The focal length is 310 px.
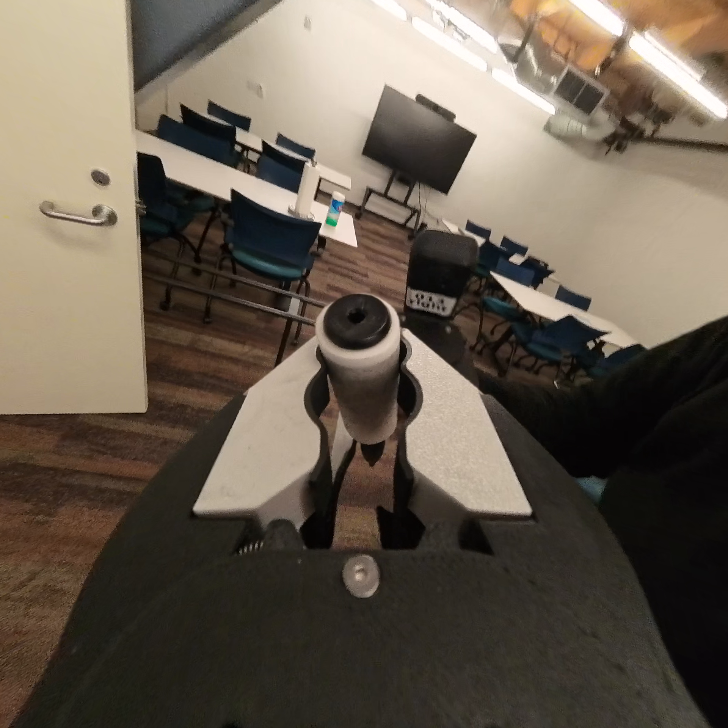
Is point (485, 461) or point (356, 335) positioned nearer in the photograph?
point (485, 461)

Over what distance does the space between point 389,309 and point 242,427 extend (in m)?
0.061

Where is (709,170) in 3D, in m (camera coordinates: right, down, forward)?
(4.415, -2.473, 3.902)

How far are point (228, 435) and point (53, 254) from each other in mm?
1225

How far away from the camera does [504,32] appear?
11.463 feet

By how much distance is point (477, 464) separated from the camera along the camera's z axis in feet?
0.235

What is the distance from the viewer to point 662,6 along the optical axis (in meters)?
3.329

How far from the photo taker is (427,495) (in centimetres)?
6.8

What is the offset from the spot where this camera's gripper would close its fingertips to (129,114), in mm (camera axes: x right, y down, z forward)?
(-572, -592, 593)

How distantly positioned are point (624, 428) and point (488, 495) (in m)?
0.466

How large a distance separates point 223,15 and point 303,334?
1.694 metres

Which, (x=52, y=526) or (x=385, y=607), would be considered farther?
(x=52, y=526)

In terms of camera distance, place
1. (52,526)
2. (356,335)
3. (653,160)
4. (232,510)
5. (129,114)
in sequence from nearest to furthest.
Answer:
(232,510)
(356,335)
(129,114)
(52,526)
(653,160)

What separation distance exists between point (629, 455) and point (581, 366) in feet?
10.231

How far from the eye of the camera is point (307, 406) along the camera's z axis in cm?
9.0

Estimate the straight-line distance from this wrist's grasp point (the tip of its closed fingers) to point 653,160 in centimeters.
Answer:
699.6

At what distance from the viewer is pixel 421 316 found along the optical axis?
269 mm

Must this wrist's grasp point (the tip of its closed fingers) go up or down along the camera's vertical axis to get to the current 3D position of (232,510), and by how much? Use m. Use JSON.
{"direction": "down", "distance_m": 0.045}

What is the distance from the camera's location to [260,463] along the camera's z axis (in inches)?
2.84

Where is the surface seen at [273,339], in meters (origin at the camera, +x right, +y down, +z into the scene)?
(-0.632, -0.171, 2.135)

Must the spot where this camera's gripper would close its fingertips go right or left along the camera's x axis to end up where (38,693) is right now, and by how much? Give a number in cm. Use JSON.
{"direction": "left", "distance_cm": 4.4}

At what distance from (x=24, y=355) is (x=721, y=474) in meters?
1.696

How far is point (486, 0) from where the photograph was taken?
10.924 ft

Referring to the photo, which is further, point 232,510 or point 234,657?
point 232,510

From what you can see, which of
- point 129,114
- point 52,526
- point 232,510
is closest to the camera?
point 232,510

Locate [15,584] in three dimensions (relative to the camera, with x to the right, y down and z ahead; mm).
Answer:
(-1014, 643, 890)

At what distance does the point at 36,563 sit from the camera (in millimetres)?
935
